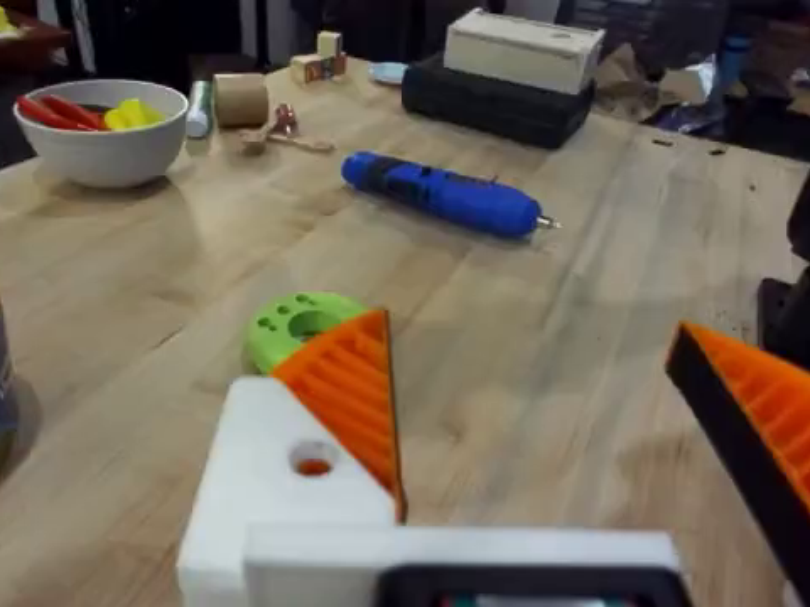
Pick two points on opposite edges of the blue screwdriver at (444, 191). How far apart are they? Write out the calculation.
True size: about 4.7 cm
Endpoints: (437, 218), (450, 171)
Apparent size = sqrt((450 - 437)^2 + (218 - 171)^2) = 49 px
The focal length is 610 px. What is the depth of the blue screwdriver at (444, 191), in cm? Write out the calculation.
Depth = focal length * true size / apparent size = 610 * 4.7 / 49 = 58.5 cm
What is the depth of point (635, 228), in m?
0.629
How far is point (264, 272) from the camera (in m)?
0.506
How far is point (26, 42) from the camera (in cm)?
133.9
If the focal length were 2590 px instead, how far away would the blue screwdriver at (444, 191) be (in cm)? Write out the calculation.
Depth = focal length * true size / apparent size = 2590 * 4.7 / 49 = 248.4 cm
